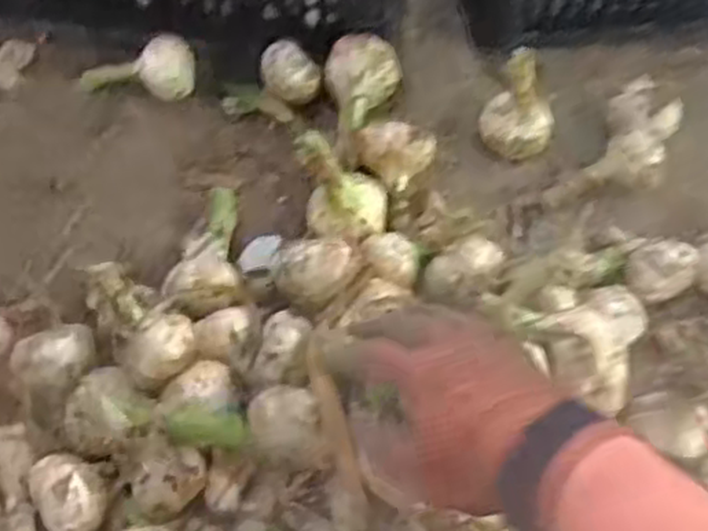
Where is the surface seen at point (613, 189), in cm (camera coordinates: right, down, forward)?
(20.4, -6.0, 65.1)

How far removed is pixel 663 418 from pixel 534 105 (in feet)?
0.84

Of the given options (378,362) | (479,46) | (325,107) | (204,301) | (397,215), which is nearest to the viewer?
(378,362)

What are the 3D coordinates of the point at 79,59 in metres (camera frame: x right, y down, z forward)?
(-0.241, -0.180, 0.710)

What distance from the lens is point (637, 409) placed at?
544mm

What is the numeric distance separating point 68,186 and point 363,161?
0.782 feet

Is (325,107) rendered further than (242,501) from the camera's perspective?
Yes

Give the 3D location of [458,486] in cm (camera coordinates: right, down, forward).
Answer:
(4.6, 9.7, 36.1)

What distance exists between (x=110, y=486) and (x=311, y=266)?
0.19m

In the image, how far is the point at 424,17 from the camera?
0.78 metres

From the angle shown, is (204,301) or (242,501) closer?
(242,501)

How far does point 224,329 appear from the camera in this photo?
0.54m

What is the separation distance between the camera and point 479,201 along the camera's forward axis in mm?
673

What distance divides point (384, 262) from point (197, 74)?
27.3 centimetres

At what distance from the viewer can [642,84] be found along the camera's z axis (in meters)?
0.67

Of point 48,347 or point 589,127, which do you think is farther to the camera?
point 589,127

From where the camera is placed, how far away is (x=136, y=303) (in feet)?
1.72

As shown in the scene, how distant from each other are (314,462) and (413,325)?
0.11 m

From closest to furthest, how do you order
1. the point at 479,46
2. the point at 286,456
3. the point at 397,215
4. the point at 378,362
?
the point at 378,362 < the point at 286,456 < the point at 397,215 < the point at 479,46

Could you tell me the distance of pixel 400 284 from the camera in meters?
0.56

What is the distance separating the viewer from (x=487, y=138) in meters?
0.67

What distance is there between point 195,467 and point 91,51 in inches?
16.11

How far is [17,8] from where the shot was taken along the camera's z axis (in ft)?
2.32
